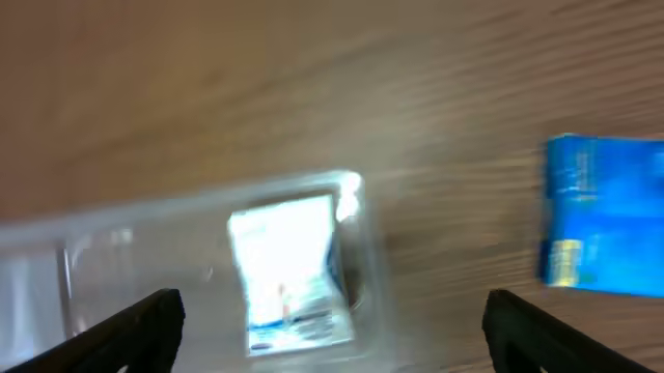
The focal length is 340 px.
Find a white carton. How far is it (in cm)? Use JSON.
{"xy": [292, 270], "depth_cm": 25.2}
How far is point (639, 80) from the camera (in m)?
0.266
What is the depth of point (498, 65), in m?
0.281
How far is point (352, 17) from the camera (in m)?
0.299
